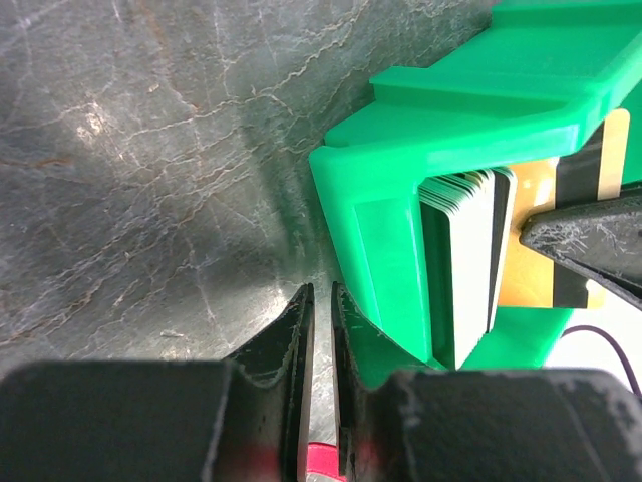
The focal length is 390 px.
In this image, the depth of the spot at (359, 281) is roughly 13.3 centimeters.
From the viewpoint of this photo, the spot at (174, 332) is 12.7 centimeters away.
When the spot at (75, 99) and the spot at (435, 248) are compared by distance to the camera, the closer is the spot at (75, 99).
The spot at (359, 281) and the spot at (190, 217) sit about 5.8 centimeters from each other.
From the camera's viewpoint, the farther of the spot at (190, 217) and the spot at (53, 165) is the spot at (190, 217).
